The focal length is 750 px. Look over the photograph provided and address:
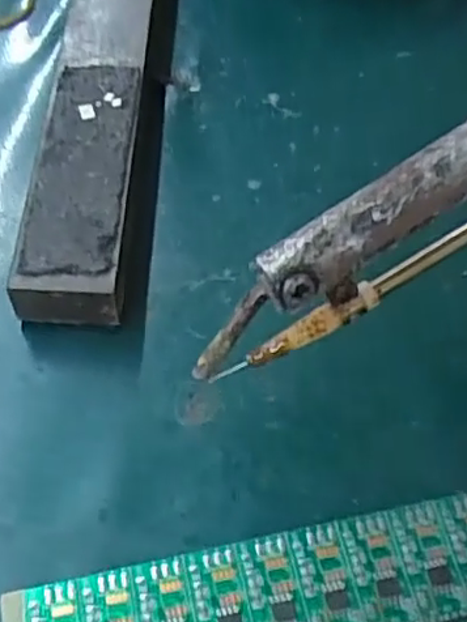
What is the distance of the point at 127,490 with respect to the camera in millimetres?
183

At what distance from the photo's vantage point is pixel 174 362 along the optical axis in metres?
0.201

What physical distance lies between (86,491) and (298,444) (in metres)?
0.054

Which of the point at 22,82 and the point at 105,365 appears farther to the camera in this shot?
the point at 22,82

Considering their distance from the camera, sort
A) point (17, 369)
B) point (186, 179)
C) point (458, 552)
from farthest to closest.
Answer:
point (186, 179)
point (17, 369)
point (458, 552)

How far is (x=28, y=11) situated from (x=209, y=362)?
0.186m

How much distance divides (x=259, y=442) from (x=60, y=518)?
0.172ft

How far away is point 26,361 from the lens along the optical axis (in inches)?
7.84

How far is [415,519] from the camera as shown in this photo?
0.178 m

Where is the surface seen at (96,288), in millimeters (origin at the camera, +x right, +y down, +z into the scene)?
(-35, -6, 189)

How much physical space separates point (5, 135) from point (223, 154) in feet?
0.230

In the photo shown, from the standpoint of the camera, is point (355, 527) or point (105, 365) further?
point (105, 365)

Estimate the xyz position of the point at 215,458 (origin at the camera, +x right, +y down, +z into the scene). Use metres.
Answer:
(-0.005, 0.037, 0.189)

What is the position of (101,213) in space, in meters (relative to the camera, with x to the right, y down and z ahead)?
(-0.036, -0.026, 0.200)

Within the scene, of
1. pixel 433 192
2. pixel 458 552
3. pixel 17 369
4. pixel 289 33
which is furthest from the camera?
pixel 289 33

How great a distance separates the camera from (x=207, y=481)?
0.185 m

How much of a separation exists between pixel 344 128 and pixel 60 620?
0.172 metres

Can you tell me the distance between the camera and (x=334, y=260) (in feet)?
0.490

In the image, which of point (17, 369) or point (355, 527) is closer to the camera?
point (355, 527)

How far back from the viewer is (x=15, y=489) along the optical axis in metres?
0.180

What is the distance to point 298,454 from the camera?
0.625 feet

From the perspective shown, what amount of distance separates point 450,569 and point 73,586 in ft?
0.279

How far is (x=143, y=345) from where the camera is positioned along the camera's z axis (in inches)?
8.01
